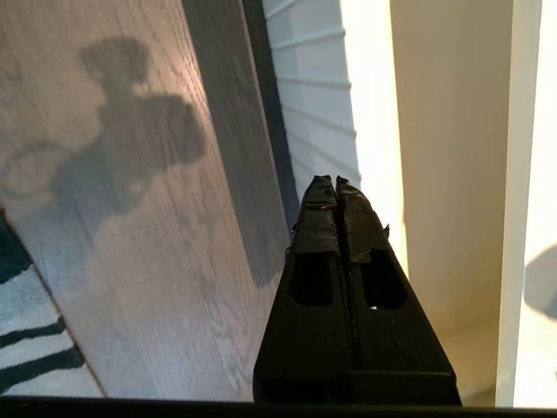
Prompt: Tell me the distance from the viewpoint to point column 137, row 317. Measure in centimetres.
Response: Approximately 63.6 centimetres

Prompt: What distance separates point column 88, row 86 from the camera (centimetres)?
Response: Approximately 50.8 centimetres

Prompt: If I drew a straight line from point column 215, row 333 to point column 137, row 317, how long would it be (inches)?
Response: Approximately 5.5 inches

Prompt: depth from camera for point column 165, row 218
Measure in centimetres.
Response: Approximately 59.2 centimetres

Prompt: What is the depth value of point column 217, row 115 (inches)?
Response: Approximately 22.0 inches

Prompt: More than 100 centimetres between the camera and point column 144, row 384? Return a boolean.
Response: False

